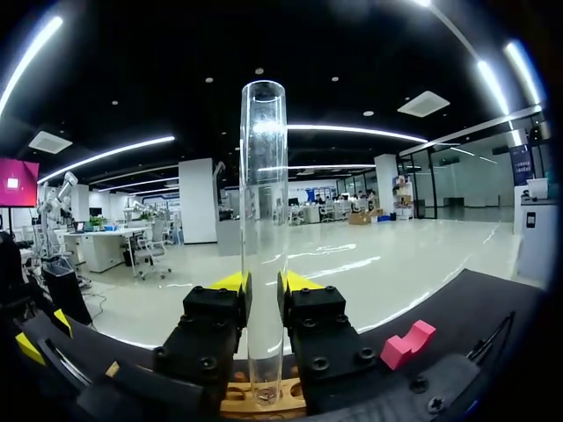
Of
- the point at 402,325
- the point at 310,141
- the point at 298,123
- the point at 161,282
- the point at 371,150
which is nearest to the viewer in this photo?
the point at 402,325

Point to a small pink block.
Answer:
(409, 345)

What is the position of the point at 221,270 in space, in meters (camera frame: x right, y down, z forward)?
(-0.795, 1.066, 2.821)

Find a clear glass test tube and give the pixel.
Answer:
(265, 221)

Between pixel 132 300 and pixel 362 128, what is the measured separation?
5.236m

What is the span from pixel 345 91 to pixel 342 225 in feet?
13.133

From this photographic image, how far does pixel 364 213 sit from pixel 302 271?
13.043 feet

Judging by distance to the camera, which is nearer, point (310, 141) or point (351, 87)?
point (351, 87)

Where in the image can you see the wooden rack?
[230,403]

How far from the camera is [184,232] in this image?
465.0 centimetres

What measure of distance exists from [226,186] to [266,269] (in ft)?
17.891

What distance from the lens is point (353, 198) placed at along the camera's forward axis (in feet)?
17.845

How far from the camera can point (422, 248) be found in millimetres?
2420

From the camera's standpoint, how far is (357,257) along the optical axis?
2806 mm

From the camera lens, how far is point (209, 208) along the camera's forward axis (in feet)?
15.564

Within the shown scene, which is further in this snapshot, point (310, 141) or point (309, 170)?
point (309, 170)

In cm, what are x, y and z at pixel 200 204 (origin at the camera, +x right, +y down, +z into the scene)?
(-186.6, -1.0, 472.3)

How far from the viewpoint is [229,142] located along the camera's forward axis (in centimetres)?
425.8

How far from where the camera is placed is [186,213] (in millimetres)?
4680

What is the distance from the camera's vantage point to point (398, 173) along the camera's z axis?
5.153 meters
